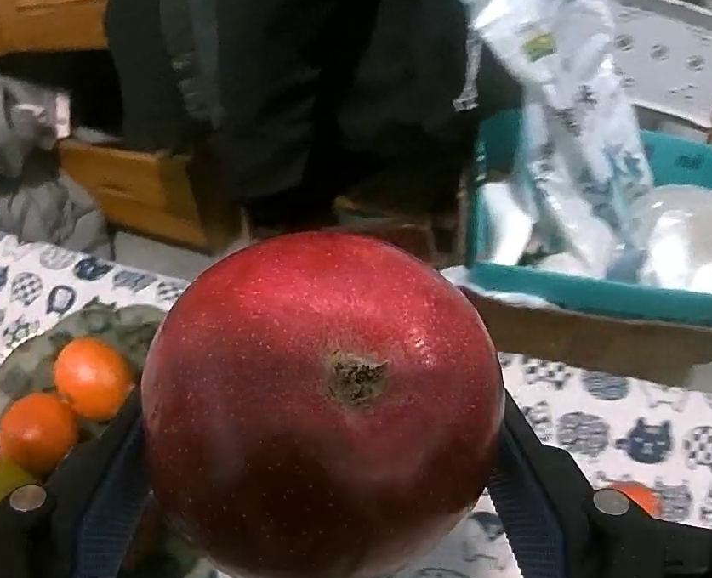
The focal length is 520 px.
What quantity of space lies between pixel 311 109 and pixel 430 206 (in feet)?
1.043

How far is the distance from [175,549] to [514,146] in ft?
1.906

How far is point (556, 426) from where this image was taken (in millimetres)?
342

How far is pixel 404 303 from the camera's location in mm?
82

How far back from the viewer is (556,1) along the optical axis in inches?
17.39

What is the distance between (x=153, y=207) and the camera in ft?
2.965

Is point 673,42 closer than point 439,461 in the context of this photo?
No

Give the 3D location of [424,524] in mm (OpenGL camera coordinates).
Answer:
(12, -38, -79)

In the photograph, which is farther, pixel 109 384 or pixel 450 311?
pixel 109 384

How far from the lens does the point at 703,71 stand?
0.545 metres

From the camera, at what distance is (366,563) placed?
78 millimetres

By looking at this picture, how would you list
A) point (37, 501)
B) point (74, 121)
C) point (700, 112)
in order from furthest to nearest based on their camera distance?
point (74, 121) → point (700, 112) → point (37, 501)

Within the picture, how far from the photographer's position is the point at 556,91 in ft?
1.445

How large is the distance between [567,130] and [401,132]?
0.705ft

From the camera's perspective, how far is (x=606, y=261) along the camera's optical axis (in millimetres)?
508

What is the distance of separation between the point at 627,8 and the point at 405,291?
65.8cm

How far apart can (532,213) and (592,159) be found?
0.099 metres

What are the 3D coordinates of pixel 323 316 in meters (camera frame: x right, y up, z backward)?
(-0.005, -0.004, -0.078)

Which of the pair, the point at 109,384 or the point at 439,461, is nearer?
the point at 439,461

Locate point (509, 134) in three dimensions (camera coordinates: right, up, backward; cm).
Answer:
(19.7, 19.3, -62.5)

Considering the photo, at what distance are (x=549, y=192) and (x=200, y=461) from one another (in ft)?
1.670

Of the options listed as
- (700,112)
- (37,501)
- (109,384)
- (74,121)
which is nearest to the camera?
(37,501)

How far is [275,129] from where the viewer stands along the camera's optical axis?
21.90 inches
